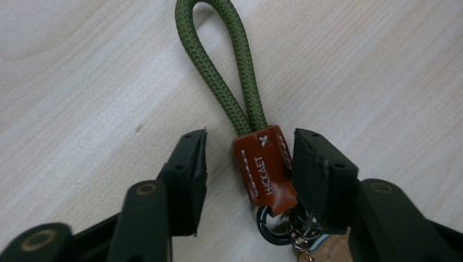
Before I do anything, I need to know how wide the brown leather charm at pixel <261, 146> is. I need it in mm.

21

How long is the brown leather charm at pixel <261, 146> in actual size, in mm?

38

